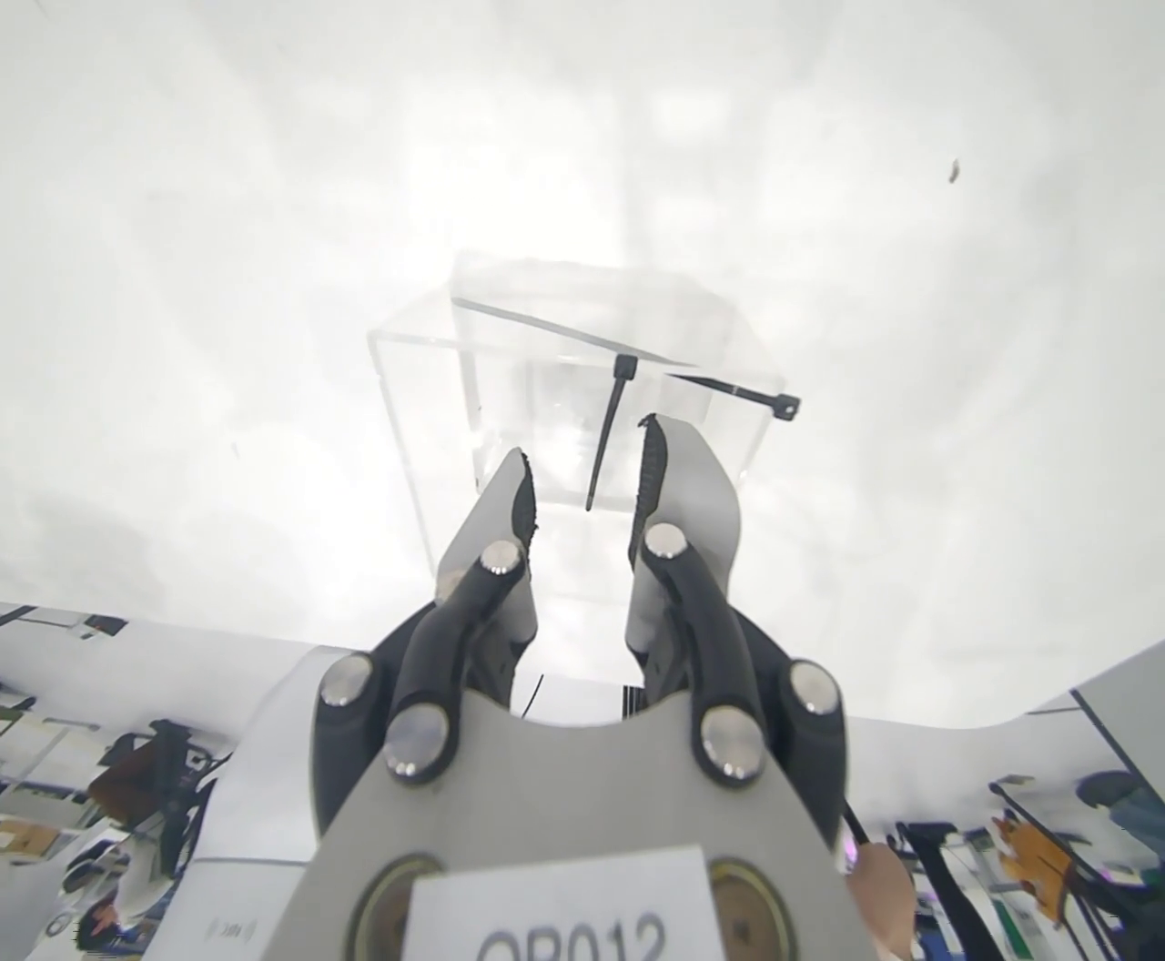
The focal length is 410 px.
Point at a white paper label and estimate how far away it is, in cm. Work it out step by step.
Position in the image: (644, 905)
Edges: (410, 904), (712, 904)
Size in the image = 712 - 410 = 302 px
Real size ≈ 3.2 cm
Distance from the camera = focal length · real size / size in the image = 410 · 3.2 / 302 = 4.3 cm
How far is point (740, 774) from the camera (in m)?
0.053
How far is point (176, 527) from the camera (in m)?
0.220
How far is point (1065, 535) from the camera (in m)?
0.156
